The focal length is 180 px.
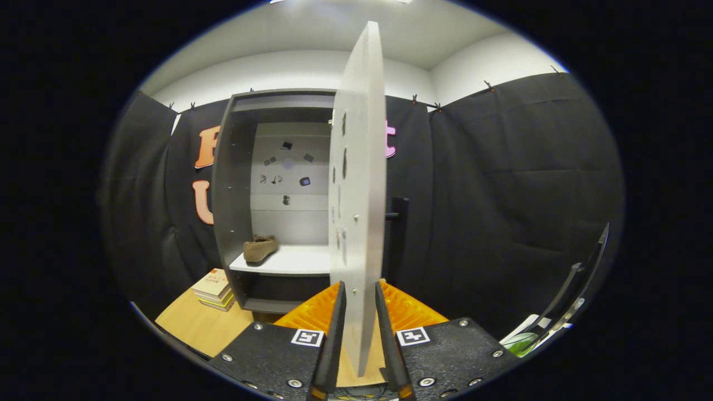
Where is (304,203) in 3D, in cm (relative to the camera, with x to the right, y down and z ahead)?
(-23.1, -2.0, 73.1)

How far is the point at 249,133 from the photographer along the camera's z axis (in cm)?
57.2

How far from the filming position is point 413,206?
3.585ft

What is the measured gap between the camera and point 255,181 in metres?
0.671

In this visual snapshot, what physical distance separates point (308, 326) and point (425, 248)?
1.162 metres

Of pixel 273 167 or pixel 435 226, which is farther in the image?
pixel 435 226

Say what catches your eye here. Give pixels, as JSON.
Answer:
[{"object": "black handle", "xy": [399, 214]}, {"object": "light wooden tabletop", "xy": [195, 328]}]

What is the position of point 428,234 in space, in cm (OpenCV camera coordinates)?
(44.3, 20.2, 112.8)

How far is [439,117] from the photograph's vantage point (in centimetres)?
107.3

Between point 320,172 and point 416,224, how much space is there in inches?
27.51

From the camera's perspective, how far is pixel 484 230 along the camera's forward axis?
2.738ft

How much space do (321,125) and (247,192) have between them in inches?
17.92

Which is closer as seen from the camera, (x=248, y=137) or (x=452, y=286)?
(x=248, y=137)

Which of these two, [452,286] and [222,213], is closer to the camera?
[222,213]

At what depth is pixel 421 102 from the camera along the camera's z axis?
111.9 centimetres

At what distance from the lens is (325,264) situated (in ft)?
1.733

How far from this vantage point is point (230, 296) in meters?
0.545

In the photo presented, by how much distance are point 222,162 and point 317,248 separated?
1.593 feet
